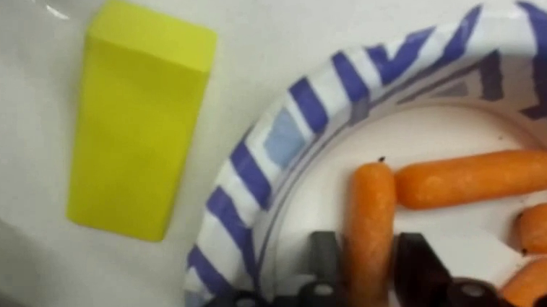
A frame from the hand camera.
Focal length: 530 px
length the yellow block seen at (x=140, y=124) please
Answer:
6.3 centimeters
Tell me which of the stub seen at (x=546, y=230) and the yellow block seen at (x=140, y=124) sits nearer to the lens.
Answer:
The yellow block
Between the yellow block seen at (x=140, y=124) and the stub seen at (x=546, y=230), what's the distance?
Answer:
12.6 centimeters
